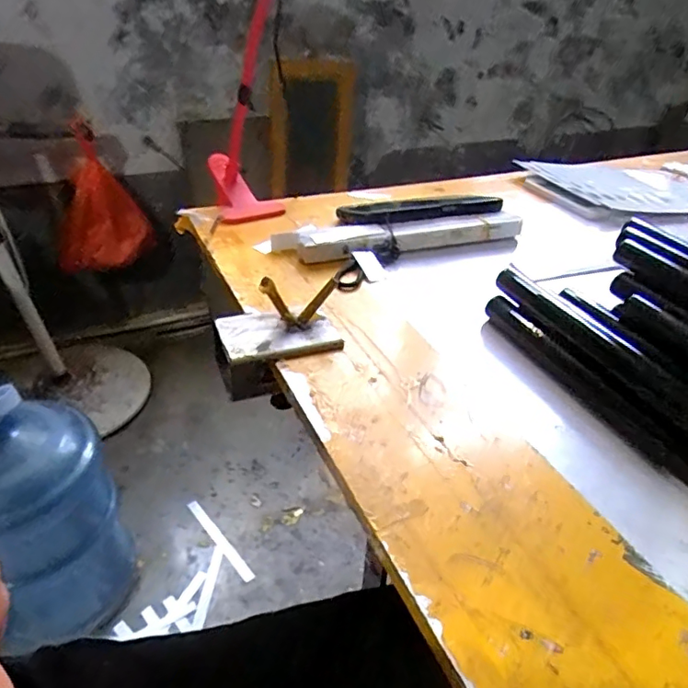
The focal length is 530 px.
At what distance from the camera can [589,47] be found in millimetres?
1682

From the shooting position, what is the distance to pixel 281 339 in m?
0.37

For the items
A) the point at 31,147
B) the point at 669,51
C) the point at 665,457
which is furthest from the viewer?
the point at 669,51

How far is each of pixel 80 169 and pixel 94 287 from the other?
0.37m

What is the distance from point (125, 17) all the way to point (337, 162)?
23.64 inches

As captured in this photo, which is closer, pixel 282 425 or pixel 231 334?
pixel 231 334

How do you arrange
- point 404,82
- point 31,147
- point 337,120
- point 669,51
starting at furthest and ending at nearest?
1. point 669,51
2. point 404,82
3. point 337,120
4. point 31,147

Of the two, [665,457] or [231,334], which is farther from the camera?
[231,334]

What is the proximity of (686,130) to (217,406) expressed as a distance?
6.482 feet

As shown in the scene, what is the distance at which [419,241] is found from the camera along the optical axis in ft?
1.66

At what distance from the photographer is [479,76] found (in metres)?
1.62

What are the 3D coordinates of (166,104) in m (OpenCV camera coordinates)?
(-0.444, -0.599, 1.347)

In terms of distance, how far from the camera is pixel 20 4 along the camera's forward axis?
1133 millimetres

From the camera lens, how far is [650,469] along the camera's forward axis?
0.975 ft

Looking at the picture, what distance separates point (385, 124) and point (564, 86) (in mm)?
635

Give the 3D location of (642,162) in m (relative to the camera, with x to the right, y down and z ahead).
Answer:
(0.433, -0.263, 0.776)

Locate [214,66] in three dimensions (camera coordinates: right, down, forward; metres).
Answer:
(-0.321, -0.688, 1.337)

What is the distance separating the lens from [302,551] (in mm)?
1019

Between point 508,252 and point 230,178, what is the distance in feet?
1.01

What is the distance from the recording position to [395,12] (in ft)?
4.87

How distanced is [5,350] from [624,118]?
2.00 m

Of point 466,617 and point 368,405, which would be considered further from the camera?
point 368,405

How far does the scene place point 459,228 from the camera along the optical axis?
0.52m
